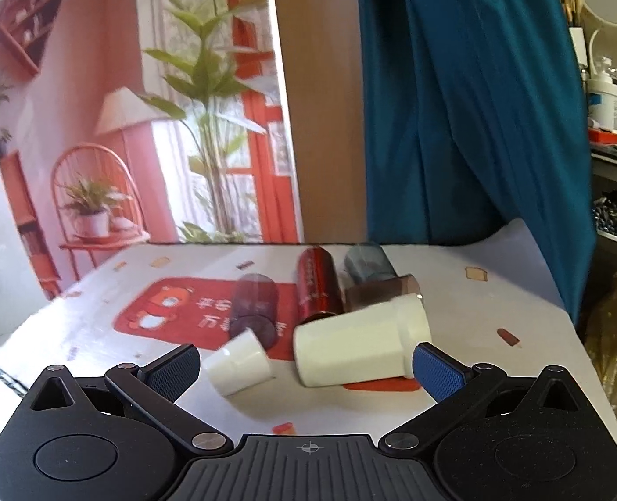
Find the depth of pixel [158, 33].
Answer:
70.1 cm
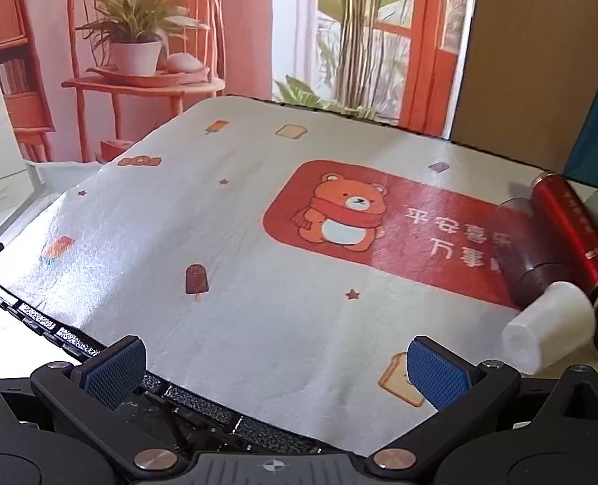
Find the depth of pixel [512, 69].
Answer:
62.7 cm
